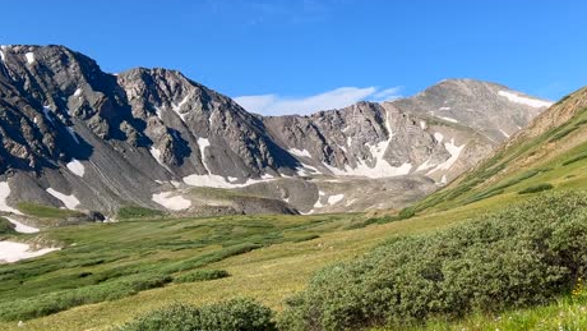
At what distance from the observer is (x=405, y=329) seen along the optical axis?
557 inches

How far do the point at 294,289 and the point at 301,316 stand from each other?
15.5 m

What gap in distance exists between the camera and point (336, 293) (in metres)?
16.9

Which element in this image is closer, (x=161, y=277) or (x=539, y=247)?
(x=539, y=247)

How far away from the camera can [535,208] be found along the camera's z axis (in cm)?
1737

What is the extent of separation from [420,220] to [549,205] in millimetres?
53822

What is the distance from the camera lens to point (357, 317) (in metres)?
16.0

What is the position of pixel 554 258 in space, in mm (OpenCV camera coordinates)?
(7023, 2512, 13616)

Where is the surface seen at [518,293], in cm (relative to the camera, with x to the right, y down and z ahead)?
(583, 331, 1310)

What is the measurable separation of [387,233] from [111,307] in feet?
107

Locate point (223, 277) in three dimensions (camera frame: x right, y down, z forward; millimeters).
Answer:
(-7120, 11679, 54169)

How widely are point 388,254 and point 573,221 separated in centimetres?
698

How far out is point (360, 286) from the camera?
16.2 meters

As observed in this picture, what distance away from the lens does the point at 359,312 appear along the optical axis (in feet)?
52.4

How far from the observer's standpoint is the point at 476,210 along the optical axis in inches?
2451

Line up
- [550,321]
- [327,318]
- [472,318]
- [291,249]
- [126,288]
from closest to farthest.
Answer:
[550,321]
[472,318]
[327,318]
[126,288]
[291,249]

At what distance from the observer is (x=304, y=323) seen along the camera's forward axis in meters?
17.2

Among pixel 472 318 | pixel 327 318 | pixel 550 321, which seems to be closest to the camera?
pixel 550 321

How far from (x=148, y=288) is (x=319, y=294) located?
4249 centimetres

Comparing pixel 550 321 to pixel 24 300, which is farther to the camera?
pixel 24 300

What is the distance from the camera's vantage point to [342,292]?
16.6 m

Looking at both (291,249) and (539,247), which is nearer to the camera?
(539,247)

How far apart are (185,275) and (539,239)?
50332 mm
